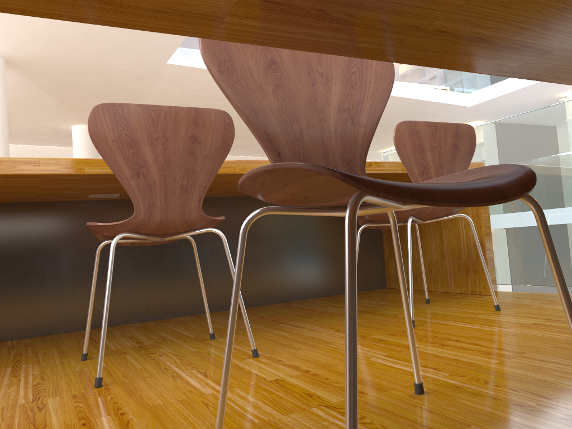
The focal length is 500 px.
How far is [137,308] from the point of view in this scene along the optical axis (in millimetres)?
2220

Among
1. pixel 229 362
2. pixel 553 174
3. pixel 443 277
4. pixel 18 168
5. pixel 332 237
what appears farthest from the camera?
pixel 332 237

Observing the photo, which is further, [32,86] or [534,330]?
[32,86]

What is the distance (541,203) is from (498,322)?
0.79 m

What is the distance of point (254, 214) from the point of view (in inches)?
30.3

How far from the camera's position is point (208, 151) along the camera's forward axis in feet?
4.47

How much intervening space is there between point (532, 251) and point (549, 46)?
169 centimetres

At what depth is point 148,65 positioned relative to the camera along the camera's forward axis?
20.9 ft

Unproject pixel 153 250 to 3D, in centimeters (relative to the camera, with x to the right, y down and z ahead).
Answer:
(-61, 17, 227)

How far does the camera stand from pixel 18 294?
79.2 inches

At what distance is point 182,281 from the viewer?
2.32 m

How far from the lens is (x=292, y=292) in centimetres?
258

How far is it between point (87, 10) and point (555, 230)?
210 cm

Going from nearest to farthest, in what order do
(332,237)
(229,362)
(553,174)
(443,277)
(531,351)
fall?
(229,362), (531,351), (553,174), (443,277), (332,237)

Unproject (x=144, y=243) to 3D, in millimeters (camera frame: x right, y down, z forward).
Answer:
(-454, 94, 1595)

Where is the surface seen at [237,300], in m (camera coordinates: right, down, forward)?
(-0.08, 0.13, 0.77)

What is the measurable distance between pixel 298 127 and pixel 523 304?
149 centimetres

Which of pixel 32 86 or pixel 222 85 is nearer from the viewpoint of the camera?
pixel 222 85

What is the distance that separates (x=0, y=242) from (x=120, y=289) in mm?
512

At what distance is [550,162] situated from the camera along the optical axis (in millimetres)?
2105

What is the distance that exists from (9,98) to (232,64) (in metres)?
7.42

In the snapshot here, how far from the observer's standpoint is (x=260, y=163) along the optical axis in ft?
5.76

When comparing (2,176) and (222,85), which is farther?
(2,176)
